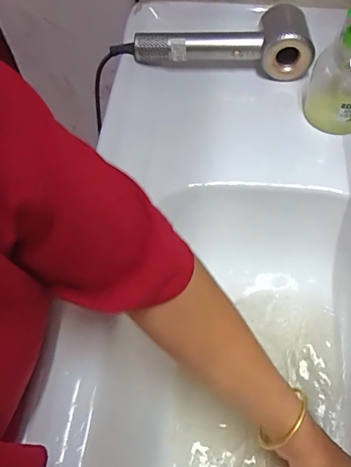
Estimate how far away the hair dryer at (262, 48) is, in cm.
64.4
